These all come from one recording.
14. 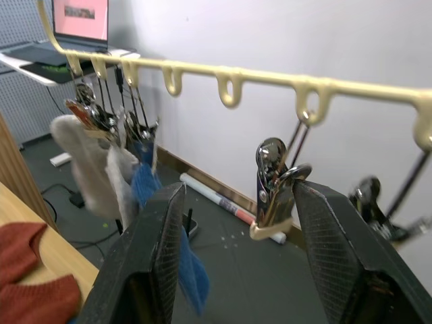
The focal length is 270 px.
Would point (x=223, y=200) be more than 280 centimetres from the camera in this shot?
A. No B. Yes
A
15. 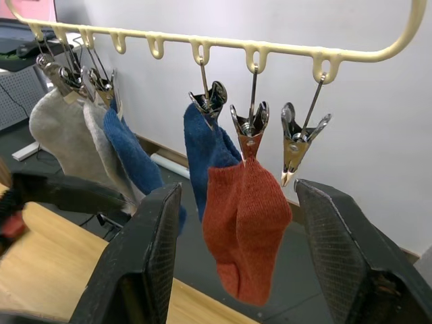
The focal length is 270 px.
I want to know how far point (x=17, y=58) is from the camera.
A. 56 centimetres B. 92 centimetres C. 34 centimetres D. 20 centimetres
B
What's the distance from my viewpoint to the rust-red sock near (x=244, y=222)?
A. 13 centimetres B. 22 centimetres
B
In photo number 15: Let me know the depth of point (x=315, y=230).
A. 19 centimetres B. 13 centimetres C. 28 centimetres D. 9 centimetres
D
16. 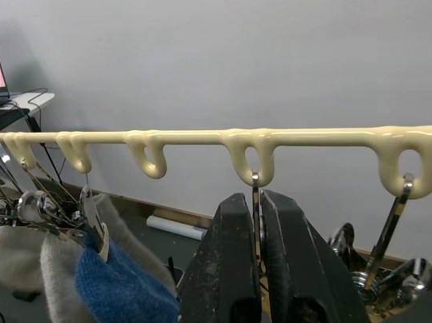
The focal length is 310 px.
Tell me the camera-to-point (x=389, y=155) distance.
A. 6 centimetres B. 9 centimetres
B
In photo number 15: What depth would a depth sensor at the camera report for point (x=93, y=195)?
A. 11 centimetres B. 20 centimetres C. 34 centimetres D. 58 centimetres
B
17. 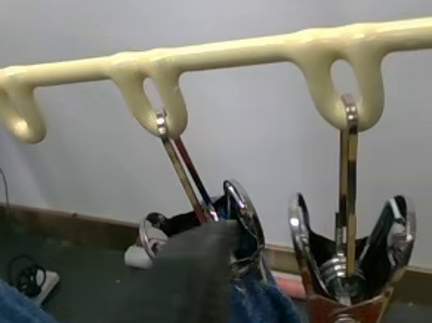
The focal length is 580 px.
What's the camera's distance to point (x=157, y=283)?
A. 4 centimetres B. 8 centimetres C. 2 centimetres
B
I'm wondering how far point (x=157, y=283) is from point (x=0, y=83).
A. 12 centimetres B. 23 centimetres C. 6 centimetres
A
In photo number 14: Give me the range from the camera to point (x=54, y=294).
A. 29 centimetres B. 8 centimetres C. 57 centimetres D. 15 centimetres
A
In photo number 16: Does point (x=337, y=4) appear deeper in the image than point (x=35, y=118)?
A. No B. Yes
A
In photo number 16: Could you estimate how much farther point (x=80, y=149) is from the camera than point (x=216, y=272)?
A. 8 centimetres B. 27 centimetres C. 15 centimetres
A
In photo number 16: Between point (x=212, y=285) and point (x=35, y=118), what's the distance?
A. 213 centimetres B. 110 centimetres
B
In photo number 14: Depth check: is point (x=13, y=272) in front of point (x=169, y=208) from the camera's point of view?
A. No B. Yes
A
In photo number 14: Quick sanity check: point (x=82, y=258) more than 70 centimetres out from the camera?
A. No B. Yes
A
